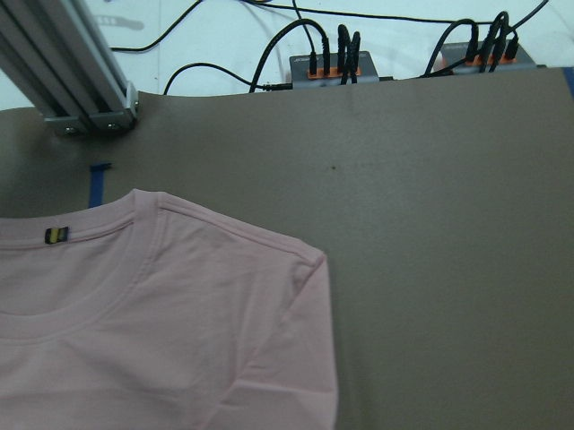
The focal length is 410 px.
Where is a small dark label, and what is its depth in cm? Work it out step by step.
Position in the image: (57, 235)
Edge pixels: (45, 235), (67, 235)
Size in the image = 67 - 45 = 22 px
Real size ≈ 1.7 cm
Distance from the camera = focal length · real size / size in the image = 410 · 1.7 / 22 = 31.7 cm
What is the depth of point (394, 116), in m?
0.347
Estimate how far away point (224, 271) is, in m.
0.300
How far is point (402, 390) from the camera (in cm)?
27.2
